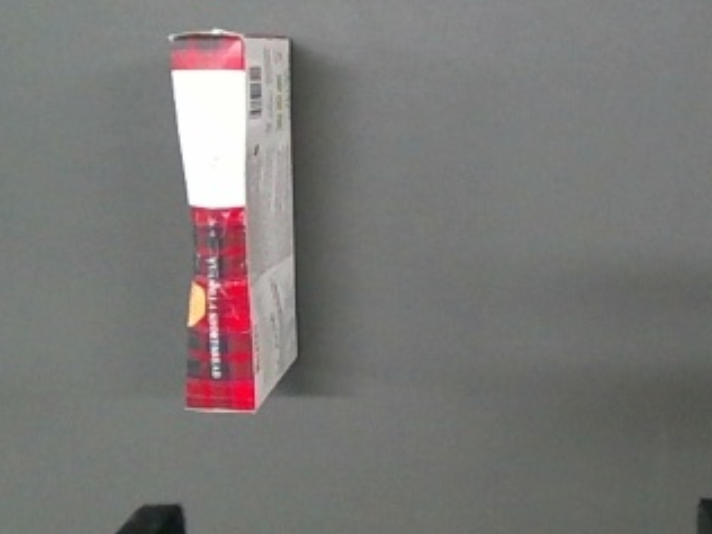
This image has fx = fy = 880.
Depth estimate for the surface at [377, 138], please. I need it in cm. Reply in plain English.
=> The camera sees the surface at [377, 138] at a depth of 54.0 centimeters.
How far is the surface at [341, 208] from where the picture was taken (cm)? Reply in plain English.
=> The estimated depth of the surface at [341, 208] from the camera is 55.6 centimeters.
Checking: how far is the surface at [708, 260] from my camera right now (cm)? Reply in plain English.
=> The surface at [708, 260] appears at a camera distance of 52.4 centimeters.
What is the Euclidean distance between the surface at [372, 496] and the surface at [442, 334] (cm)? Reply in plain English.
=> The distance separating the surface at [372, 496] and the surface at [442, 334] is roughly 12.4 centimeters.
